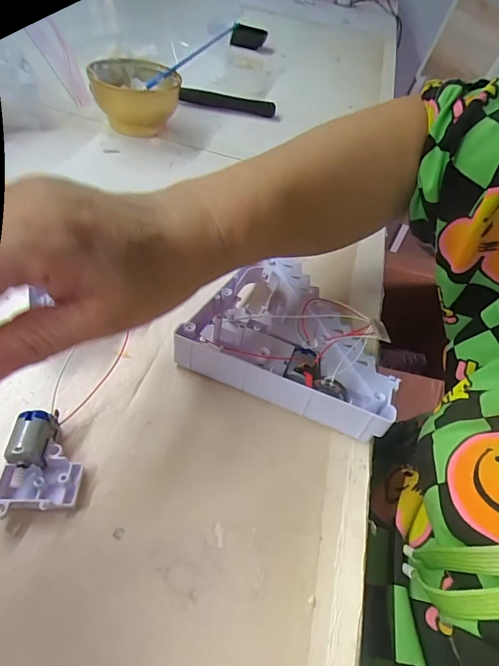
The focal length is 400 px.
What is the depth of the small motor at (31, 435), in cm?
20.7
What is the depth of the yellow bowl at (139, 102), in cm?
46.5
